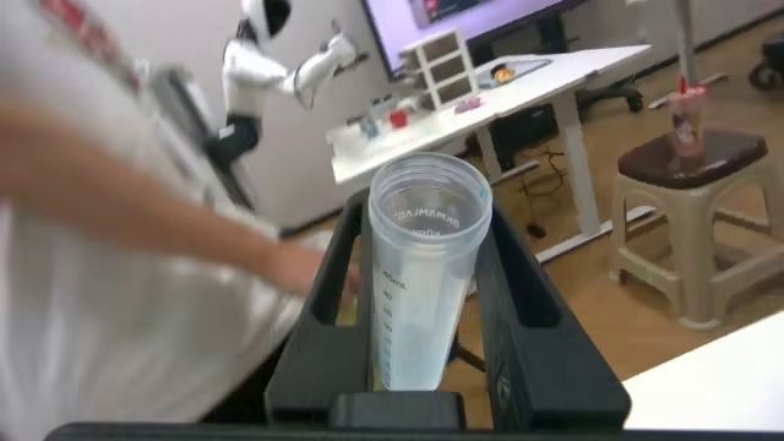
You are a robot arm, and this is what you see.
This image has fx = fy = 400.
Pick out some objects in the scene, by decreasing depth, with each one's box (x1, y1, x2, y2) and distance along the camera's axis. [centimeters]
1. black office chair: [577, 87, 644, 119]; 285.4 cm
2. pink object: [390, 110, 408, 129]; 171.0 cm
3. orange object: [495, 69, 516, 83]; 169.3 cm
4. white drawer organizer: [401, 29, 479, 110]; 166.6 cm
5. pink object: [456, 97, 483, 114]; 153.1 cm
6. white humanoid robot: [206, 0, 368, 173]; 146.7 cm
7. beige plastic stool: [610, 131, 784, 331]; 109.8 cm
8. pink object: [668, 81, 707, 158]; 102.6 cm

